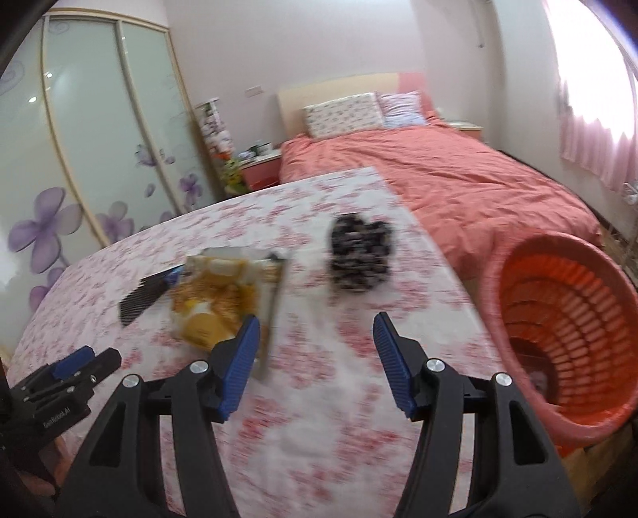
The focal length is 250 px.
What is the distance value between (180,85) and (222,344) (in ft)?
8.969

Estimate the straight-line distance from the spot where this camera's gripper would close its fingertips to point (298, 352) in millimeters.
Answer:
75

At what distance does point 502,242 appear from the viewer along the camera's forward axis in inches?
23.02

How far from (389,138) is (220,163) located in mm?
1633

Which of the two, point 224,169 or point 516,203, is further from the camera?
point 224,169

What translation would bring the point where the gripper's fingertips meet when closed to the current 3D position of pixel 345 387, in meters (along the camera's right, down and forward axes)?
(0.019, 0.055, 0.030)

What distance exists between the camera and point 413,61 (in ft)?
5.668

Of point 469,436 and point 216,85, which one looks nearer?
point 469,436

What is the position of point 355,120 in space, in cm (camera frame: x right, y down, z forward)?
(33.4, -122.8, 187.7)

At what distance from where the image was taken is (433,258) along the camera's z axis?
0.239 metres

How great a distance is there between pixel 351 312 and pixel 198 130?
2650 mm

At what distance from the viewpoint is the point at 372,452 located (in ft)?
0.383

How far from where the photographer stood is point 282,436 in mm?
136

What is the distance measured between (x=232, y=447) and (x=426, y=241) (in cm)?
27.7

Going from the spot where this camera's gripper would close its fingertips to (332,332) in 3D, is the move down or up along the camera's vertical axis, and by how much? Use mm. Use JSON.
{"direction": "down", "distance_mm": 24}

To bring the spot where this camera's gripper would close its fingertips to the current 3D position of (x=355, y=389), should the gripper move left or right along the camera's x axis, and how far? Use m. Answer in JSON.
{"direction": "right", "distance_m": 0.026}

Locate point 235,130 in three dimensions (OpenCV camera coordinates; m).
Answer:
(-0.834, -1.314, 2.129)

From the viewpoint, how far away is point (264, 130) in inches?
85.44

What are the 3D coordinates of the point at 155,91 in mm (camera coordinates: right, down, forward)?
(-1341, -1402, 1317)

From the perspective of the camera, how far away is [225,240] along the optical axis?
0.366 meters

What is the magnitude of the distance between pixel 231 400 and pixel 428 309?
0.576 feet

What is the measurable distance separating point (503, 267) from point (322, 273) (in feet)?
0.691

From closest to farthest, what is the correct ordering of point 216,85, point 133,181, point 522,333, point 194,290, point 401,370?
point 401,370 < point 194,290 < point 522,333 < point 133,181 < point 216,85

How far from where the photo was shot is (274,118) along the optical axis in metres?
2.106

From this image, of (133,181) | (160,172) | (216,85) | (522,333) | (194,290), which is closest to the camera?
(194,290)

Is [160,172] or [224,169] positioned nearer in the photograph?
[160,172]

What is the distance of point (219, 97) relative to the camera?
1896 mm
